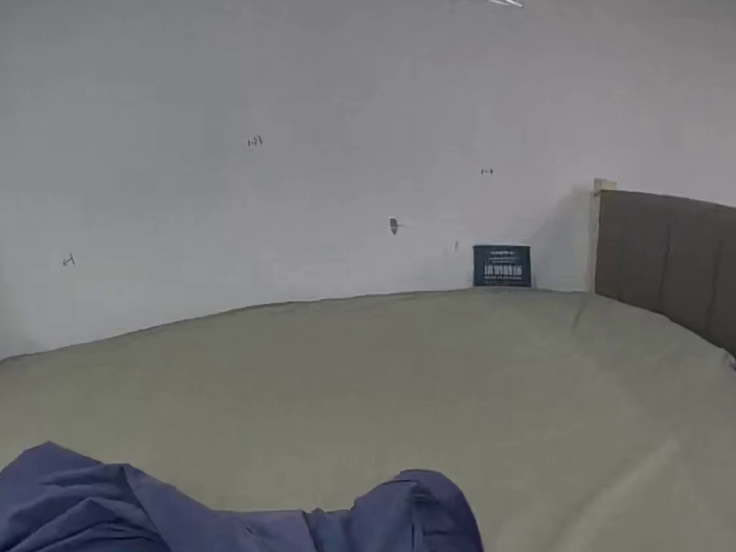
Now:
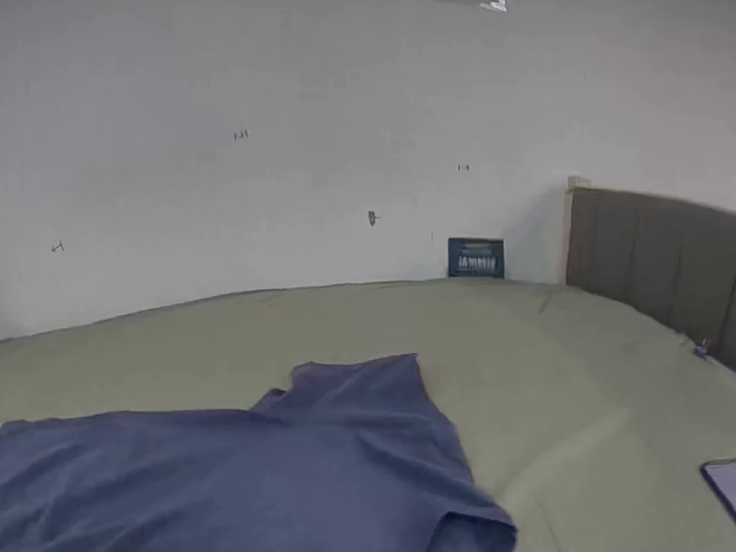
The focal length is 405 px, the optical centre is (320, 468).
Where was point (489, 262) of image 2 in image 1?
[516, 270]
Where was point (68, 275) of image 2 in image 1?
[81, 290]
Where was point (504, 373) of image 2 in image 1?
[546, 399]
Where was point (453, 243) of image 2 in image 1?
[479, 250]
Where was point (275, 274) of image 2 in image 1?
[294, 286]
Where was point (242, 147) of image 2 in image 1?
[257, 155]
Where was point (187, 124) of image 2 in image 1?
[198, 132]
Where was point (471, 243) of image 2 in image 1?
[496, 250]
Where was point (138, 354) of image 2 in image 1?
[153, 376]
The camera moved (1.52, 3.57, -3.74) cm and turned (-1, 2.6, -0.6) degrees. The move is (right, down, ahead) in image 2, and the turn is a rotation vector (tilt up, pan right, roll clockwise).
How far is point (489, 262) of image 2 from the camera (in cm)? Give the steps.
In image 1: (516, 270)
Lens distortion: too large to triangulate
Depth ≈ 104.6 cm
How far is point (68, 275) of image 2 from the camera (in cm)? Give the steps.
In image 1: (81, 290)
Lens distortion: too large to triangulate
Depth ≈ 104.7 cm
